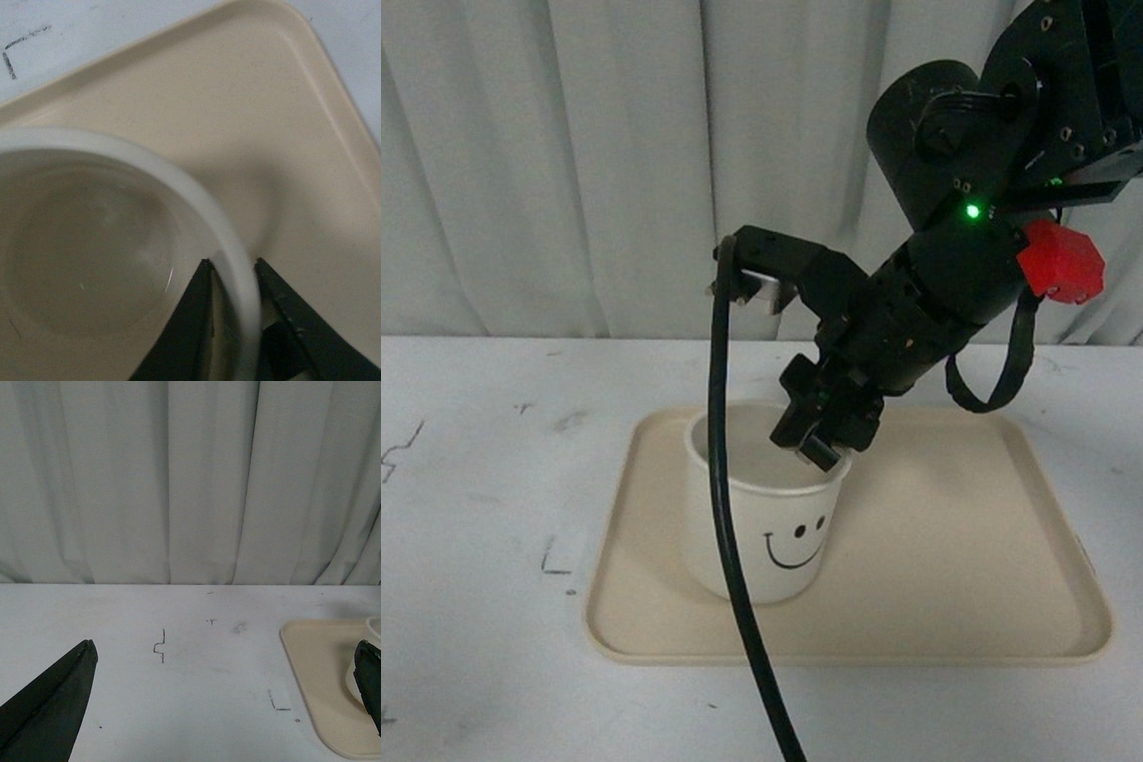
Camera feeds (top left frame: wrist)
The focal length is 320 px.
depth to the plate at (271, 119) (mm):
172
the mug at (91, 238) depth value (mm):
139
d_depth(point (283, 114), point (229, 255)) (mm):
92
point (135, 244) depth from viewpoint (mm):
142
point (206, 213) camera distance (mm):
79
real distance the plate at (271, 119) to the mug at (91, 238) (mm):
111
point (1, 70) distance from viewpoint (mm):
176
